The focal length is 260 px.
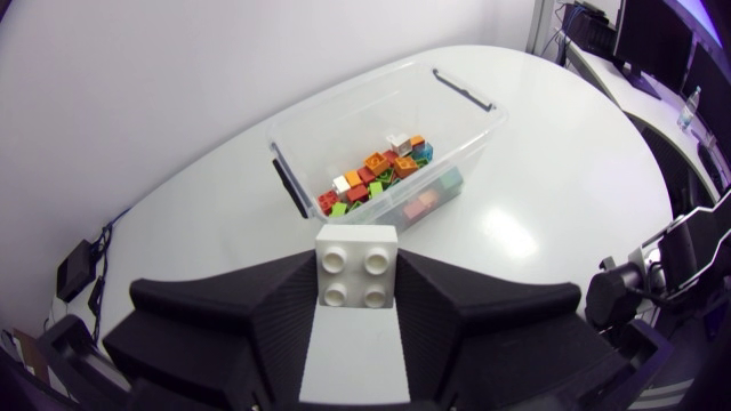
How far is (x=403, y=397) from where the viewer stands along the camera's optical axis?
0.257 metres

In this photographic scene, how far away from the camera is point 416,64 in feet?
1.243

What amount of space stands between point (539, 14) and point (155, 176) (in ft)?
4.386

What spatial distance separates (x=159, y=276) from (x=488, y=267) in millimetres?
619

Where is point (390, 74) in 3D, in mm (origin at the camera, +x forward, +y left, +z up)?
(371, -54, 172)

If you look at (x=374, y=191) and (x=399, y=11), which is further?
(x=399, y=11)

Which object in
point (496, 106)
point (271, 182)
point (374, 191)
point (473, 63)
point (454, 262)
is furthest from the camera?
point (473, 63)

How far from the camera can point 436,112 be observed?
0.423 m

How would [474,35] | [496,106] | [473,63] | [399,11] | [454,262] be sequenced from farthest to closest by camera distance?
[474,35] > [473,63] > [399,11] > [454,262] > [496,106]

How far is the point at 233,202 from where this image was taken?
48.6 cm

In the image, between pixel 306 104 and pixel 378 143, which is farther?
pixel 306 104

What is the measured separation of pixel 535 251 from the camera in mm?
344

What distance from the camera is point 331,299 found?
9.7cm

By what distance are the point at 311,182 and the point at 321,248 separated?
32.6 cm

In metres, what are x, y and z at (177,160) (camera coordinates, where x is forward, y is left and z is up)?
(0.560, 0.463, 0.068)

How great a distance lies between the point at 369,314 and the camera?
33.7cm

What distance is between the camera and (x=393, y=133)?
0.447m

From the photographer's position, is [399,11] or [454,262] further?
[399,11]

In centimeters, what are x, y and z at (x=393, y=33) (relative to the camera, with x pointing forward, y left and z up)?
(66.9, -11.5, 45.3)

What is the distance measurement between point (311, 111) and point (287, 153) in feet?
0.247

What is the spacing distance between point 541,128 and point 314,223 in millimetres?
563

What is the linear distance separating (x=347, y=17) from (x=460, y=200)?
0.519 m

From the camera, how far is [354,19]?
57.8 cm
